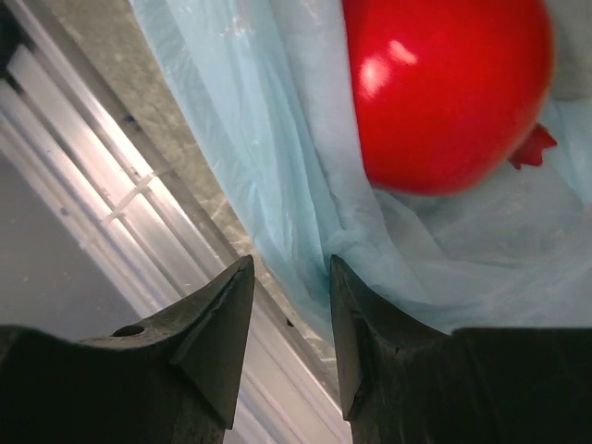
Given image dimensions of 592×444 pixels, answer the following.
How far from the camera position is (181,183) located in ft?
0.681

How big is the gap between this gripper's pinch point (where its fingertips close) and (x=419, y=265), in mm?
68

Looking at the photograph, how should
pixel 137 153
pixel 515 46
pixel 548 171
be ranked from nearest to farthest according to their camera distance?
pixel 515 46
pixel 548 171
pixel 137 153

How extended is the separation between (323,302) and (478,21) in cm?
11.1

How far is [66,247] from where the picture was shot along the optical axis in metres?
0.258

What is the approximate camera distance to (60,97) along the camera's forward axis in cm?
21.0

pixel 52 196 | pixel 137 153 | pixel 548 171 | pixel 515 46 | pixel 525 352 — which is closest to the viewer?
pixel 525 352

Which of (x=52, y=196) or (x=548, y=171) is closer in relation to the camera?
(x=548, y=171)

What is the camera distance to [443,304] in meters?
0.171

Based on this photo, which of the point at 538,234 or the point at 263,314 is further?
the point at 263,314

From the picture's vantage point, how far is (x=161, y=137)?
0.201 m

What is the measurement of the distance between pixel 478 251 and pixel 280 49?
0.126 meters

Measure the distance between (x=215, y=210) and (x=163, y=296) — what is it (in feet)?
0.265

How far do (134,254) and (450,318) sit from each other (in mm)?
194

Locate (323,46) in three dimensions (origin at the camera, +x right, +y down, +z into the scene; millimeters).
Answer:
(6, -50, 105)

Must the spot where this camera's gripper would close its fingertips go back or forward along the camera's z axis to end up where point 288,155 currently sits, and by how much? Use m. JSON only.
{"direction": "back", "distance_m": 0.028}

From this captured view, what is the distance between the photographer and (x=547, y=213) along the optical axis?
0.154 m

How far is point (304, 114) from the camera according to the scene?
11.7 centimetres

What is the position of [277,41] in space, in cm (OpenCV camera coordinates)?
(-0.8, -5.4, 10.8)

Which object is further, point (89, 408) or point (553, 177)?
point (553, 177)

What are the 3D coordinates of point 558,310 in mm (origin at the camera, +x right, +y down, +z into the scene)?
(116, 41, 164)

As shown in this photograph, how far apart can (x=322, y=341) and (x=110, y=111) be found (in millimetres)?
180

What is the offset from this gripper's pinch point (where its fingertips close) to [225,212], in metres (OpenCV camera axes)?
(-0.039, -0.023, 0.056)

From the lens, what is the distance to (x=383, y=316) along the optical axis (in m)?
0.085

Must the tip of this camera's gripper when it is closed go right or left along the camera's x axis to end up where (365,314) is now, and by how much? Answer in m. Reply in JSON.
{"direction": "right", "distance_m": 0.020}

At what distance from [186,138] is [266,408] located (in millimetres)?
188

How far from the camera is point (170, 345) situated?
0.062 m
